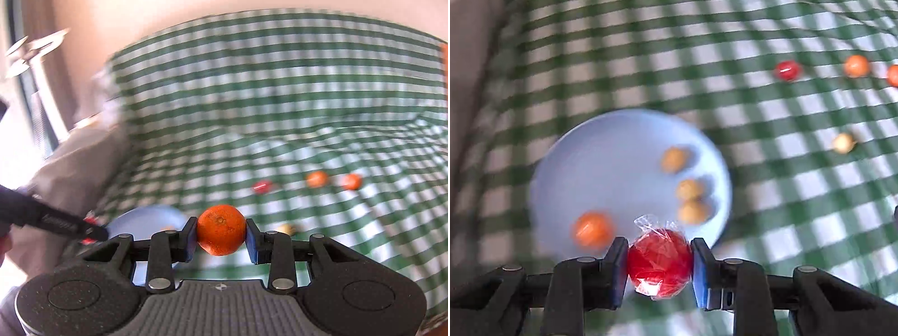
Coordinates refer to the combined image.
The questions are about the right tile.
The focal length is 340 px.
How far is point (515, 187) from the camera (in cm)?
35.5
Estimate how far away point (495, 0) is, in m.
0.420
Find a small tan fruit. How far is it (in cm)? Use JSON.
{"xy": [844, 142], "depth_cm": 37.7}
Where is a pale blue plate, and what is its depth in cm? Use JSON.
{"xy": [602, 155], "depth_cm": 36.9}
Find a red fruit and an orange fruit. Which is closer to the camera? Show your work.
Red fruit: pixel (788, 70), depth: about 43.8 cm
Orange fruit: pixel (594, 228), depth: about 29.7 cm
Depths: 29.7 < 43.8
Answer: orange fruit
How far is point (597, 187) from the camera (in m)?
0.352
